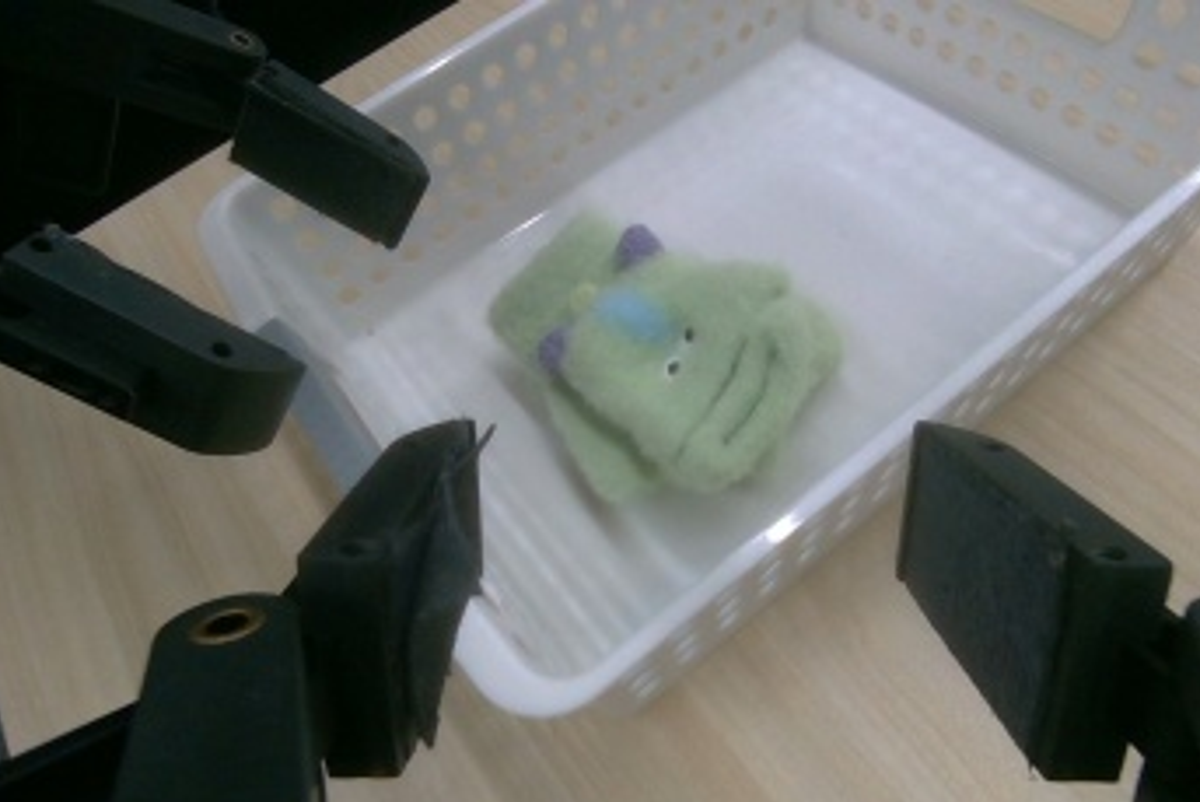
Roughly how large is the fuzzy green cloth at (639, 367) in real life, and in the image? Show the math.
Actual span ~ 8.2 cm
Edge pixels: (563, 444), (744, 263)
Apparent span = sqrt((744 - 563)**2 + (444 - 263)**2) = 256 px
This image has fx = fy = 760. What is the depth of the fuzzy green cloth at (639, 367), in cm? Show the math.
Distance from the camera = focal length * actual span / apparent span = 760 * 8.2 / 256 = 24.3 cm
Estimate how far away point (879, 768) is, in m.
0.21
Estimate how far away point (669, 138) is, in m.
0.35
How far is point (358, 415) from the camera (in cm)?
20.7
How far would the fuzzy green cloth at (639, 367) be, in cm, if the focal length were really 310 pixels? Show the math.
Distance from the camera = focal length * actual span / apparent span = 310 * 8.2 / 256 = 9.9 cm
